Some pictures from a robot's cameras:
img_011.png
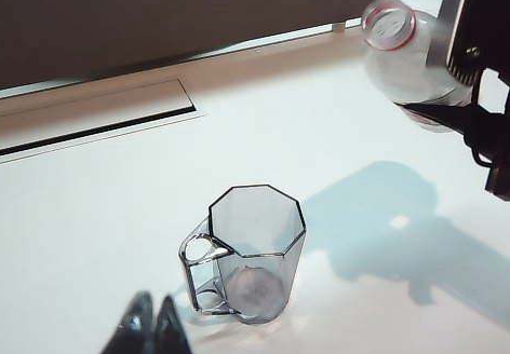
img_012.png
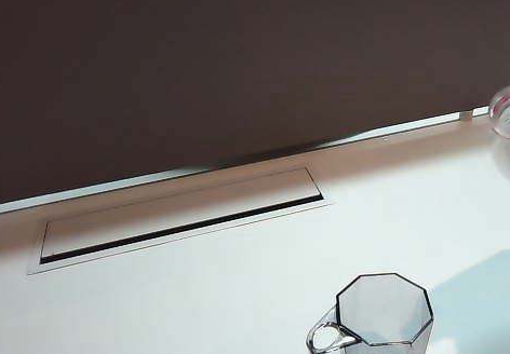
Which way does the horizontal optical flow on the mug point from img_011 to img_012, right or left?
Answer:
right
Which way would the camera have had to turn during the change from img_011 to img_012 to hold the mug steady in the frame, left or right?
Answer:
right
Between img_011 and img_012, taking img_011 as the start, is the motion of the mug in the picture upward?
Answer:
no
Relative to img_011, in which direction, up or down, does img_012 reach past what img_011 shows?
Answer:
up
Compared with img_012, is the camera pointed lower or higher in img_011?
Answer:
lower
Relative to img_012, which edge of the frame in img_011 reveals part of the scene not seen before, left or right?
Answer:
right
